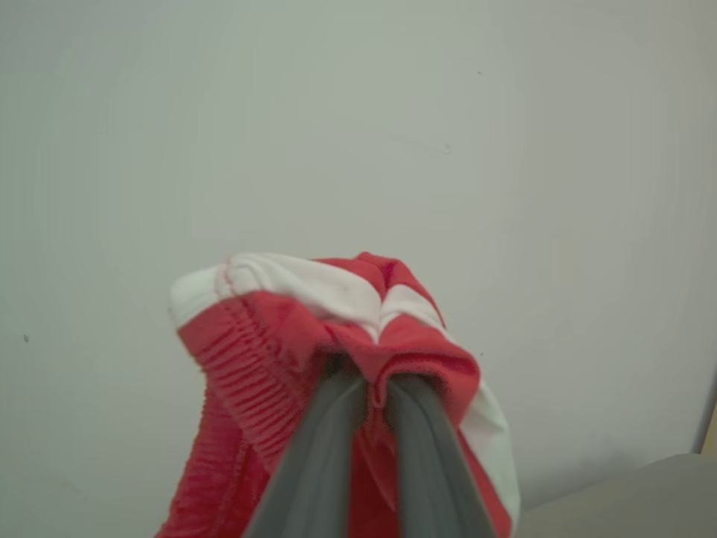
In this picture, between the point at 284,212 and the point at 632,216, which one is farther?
the point at 632,216

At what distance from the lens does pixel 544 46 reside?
0.477 metres

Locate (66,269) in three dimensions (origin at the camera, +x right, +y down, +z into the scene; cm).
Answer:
(-26.8, 0.1, 34.3)

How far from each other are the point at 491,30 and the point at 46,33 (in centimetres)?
45.5

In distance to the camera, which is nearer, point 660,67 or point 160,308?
point 160,308

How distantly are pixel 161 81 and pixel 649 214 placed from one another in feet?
2.231

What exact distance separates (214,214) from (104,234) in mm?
99

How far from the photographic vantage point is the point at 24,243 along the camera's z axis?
0.331 metres

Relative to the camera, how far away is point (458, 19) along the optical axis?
1.453ft

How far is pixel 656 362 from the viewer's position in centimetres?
61.6

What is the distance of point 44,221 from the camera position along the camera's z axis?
0.334m

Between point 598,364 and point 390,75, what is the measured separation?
1.867 feet

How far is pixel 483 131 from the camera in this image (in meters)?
0.480

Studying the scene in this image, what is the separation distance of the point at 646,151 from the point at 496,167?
10.55 inches

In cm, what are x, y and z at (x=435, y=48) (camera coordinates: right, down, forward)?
(9.0, -25.6, 43.4)

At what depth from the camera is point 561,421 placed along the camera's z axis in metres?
0.618

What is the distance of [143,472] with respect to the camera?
38.0 centimetres

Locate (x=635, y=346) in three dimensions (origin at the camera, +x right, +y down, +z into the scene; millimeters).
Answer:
(488, 135, 594)

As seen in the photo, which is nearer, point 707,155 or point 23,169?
point 23,169

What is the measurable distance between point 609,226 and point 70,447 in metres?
0.754

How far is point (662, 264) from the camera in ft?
1.868
